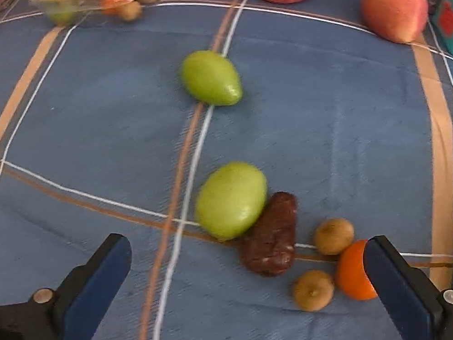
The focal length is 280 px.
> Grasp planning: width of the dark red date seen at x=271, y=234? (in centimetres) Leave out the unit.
3
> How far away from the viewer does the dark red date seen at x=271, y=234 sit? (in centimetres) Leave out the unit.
16
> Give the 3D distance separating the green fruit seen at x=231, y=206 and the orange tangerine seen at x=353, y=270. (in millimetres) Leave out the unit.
84
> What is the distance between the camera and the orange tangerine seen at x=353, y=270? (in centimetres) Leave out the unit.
15
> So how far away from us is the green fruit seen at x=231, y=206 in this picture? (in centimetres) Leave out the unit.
16
